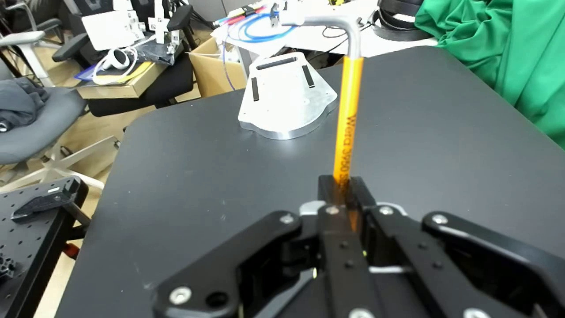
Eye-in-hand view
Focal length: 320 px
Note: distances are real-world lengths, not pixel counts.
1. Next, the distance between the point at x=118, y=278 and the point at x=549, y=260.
The point at x=118, y=278 and the point at x=549, y=260 sit about 45.9 cm from each other.
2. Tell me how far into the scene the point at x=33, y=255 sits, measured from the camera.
Along the camera's viewing axis, the point at x=33, y=255 is 44.2 cm out.
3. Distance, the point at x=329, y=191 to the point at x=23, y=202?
Taking depth into account, the point at x=329, y=191 and the point at x=23, y=202 are 60.6 cm apart.
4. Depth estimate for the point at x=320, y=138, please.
In camera coordinates, the point at x=320, y=138 has a depth of 54.2 cm.
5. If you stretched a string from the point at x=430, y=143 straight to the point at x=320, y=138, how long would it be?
The distance from the point at x=430, y=143 to the point at x=320, y=138 is 16.9 cm.
